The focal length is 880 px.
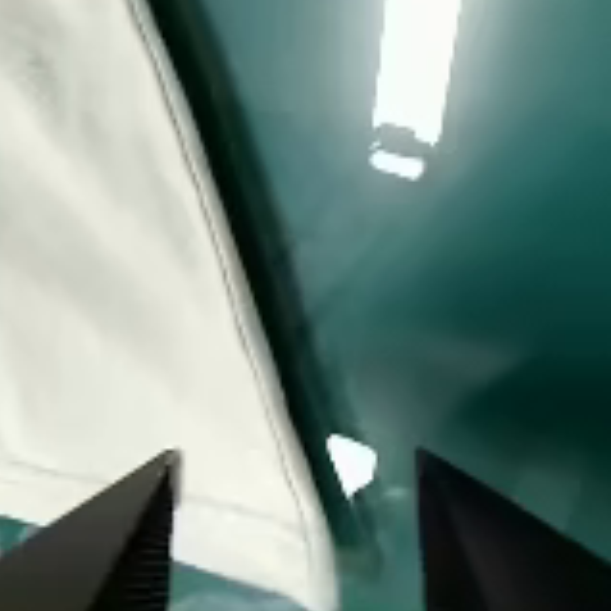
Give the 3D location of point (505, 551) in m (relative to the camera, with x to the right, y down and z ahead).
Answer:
(0.029, 0.036, 0.129)

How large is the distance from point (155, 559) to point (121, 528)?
0.069 ft

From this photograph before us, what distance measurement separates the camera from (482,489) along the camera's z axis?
0.499 ft

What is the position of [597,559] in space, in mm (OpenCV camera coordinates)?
(41, 36, 126)

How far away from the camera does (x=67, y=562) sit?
0.11 metres

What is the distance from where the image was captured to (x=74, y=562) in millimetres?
113

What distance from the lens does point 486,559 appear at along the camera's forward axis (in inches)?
5.26

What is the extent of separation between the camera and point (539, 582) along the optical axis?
0.388 feet

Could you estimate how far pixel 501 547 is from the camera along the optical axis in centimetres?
13.0

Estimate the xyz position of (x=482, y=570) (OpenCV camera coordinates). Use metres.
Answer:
(0.027, 0.040, 0.134)

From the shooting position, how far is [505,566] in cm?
12.7

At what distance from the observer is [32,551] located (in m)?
0.12

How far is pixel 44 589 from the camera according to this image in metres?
0.10
